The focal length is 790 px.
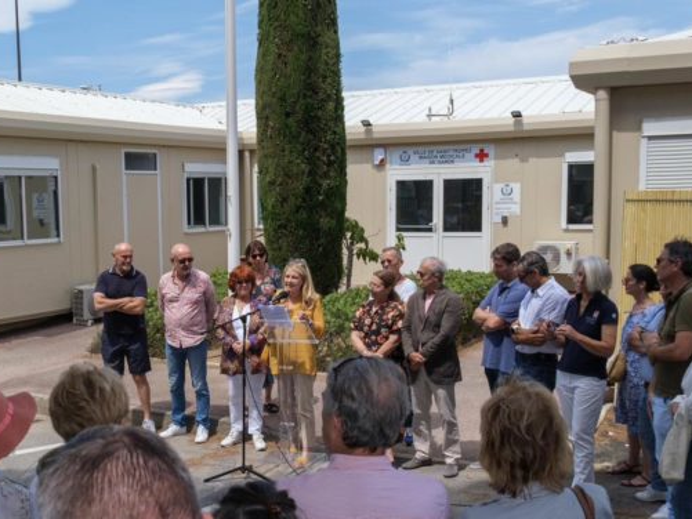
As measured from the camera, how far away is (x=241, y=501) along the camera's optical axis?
1.79 metres

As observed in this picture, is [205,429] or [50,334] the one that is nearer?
[205,429]

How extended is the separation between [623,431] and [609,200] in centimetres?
241

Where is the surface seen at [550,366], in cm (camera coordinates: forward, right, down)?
(612, 159, 83)

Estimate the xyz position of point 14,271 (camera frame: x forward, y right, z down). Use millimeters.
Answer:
(12783, -5374, 190)

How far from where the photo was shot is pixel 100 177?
14.2 metres

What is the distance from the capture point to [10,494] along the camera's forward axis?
2.71 m

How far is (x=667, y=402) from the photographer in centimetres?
484

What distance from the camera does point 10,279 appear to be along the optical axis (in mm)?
12720

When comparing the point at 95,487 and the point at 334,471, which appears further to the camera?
the point at 334,471

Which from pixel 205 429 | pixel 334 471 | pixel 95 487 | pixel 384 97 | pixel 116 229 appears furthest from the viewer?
pixel 384 97

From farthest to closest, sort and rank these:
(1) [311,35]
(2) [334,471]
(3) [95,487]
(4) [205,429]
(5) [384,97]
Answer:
(5) [384,97] > (1) [311,35] > (4) [205,429] > (2) [334,471] > (3) [95,487]

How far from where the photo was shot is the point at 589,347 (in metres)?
5.25

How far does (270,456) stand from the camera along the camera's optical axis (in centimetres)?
698

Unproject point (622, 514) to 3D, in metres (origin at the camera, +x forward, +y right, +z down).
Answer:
(5.40, 1.89, 1.75)

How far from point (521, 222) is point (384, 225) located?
2832mm

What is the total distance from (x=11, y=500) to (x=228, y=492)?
4.15 feet

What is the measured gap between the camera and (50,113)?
13.9m

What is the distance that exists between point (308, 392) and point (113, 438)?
528cm

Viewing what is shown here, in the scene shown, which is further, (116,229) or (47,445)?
(116,229)

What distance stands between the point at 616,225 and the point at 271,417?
4110 millimetres

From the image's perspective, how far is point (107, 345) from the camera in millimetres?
7641

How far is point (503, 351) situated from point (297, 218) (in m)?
6.10
